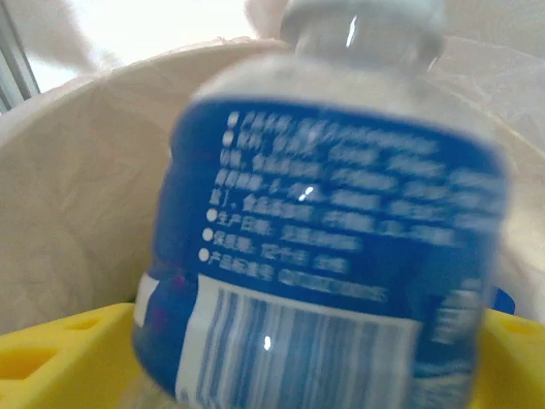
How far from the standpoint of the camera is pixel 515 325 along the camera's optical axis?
7.9cm

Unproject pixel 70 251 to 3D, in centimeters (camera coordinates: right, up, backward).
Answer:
(-8.8, -2.0, -18.0)

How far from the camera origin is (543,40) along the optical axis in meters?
0.224

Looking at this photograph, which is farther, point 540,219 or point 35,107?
point 540,219

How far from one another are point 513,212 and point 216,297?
0.600 feet

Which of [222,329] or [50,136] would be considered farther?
[50,136]

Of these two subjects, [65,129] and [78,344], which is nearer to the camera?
[78,344]

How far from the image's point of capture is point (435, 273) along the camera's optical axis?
2.68 inches

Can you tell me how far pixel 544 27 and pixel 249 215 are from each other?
0.239m

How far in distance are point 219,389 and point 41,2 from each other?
0.373 metres

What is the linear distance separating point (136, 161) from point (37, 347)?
12.4 cm

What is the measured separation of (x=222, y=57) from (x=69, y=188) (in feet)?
0.274

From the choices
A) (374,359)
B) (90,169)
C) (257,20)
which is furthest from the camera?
(257,20)

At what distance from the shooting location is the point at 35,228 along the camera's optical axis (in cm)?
15.7

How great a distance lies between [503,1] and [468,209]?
0.208 meters

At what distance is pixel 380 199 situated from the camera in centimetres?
6.7

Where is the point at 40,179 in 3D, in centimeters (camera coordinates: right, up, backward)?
(-8.5, 0.9, -15.2)

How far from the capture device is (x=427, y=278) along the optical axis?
68mm

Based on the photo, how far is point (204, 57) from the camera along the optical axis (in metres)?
0.173

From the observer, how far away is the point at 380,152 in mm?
69

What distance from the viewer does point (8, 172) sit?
0.140 metres

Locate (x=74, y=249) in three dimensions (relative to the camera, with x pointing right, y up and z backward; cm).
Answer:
(-8.7, -2.0, -18.2)

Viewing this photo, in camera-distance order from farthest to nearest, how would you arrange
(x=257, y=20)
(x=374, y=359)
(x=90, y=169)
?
1. (x=257, y=20)
2. (x=90, y=169)
3. (x=374, y=359)
